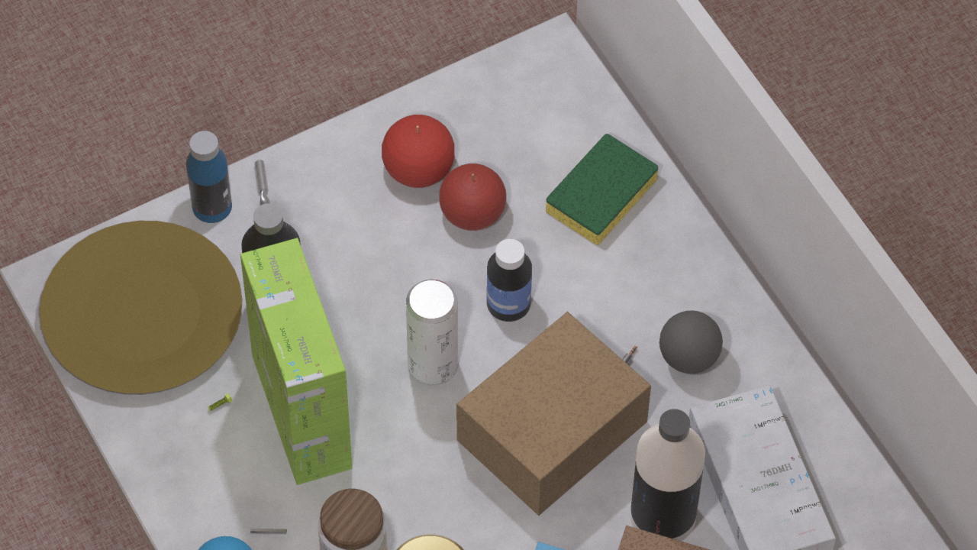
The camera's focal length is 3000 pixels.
The box at x=297, y=360 — depth (cm)?
Answer: 295 cm
How far from the surface at x=329, y=315 is the bolt at x=220, y=402 (cm)?
Answer: 16 cm
If I'm looking through this camera, how far away is the bolt at x=220, y=402 (cm)?
Answer: 315 cm
